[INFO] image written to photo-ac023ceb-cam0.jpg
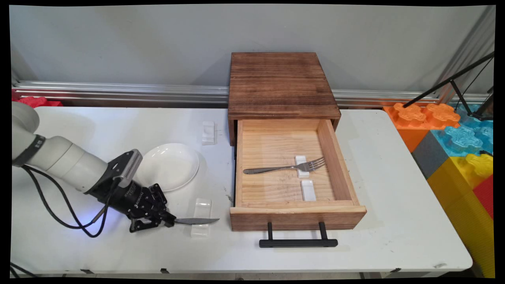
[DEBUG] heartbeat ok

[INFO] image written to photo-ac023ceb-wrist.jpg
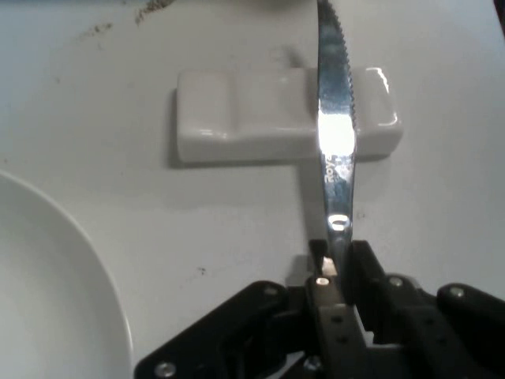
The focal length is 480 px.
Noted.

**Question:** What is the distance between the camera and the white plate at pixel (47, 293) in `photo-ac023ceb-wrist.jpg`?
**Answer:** ~181 mm

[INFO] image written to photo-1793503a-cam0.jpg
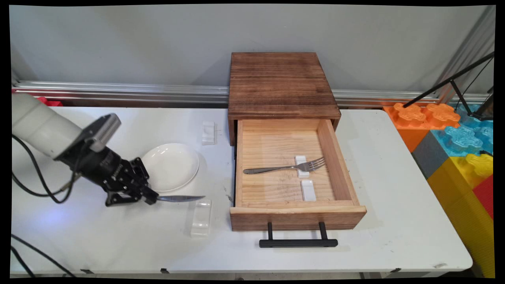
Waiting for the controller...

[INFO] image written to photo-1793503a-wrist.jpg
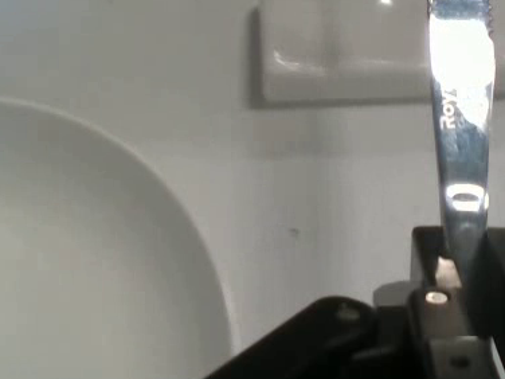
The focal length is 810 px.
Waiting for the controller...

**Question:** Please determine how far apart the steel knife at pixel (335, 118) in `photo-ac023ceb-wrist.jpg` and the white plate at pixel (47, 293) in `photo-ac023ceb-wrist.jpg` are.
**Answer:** ~130 mm

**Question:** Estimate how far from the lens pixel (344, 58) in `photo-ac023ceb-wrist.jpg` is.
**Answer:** ~196 mm

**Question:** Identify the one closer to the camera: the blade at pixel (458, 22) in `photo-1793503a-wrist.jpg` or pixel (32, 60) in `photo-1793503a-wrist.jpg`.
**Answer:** the blade at pixel (458, 22) in `photo-1793503a-wrist.jpg`

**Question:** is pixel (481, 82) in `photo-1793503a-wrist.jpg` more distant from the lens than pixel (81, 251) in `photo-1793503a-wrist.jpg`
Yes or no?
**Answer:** no

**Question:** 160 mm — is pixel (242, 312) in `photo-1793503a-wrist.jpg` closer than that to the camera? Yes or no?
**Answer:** no

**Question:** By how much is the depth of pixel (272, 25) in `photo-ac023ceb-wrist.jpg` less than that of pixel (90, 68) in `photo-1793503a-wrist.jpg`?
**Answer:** 54 mm

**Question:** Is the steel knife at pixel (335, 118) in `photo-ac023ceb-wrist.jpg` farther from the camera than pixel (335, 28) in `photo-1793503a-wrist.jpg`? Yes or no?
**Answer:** no

